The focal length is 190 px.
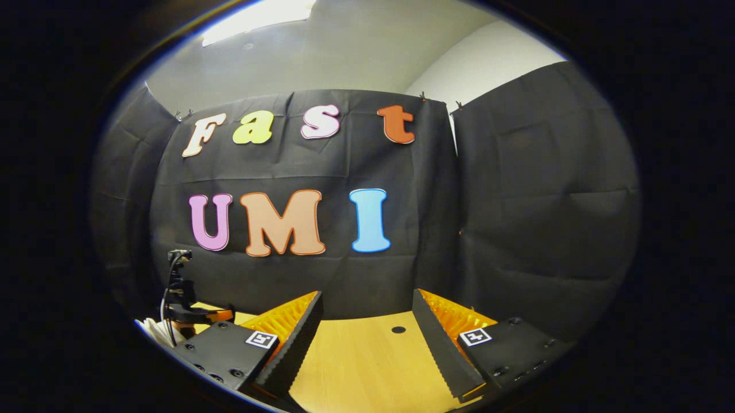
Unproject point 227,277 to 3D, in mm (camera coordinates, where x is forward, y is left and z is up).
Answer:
(645, 606, -270)

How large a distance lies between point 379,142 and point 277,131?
0.495 m

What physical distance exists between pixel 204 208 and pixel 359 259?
2.521 feet

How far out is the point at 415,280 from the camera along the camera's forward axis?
84.3 centimetres

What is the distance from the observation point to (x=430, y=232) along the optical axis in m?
0.866

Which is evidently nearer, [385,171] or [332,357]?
[332,357]

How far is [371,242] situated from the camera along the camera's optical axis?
791 millimetres

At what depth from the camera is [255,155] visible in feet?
2.314

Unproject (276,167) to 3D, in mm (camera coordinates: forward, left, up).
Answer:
(733, 380, 285)

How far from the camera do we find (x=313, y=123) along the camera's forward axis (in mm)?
762

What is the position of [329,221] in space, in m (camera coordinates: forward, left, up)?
(0.770, 0.137, 0.017)

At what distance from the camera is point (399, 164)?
84.2cm

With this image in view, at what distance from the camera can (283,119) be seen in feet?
2.386

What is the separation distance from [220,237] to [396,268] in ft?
2.630

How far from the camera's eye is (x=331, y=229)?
76.8 cm

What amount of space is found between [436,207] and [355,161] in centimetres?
45.6

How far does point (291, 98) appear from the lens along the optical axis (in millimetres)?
738

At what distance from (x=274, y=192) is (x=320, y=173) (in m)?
0.215

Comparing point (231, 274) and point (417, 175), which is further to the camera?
point (417, 175)

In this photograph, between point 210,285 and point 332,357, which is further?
point 210,285

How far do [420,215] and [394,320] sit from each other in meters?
0.559
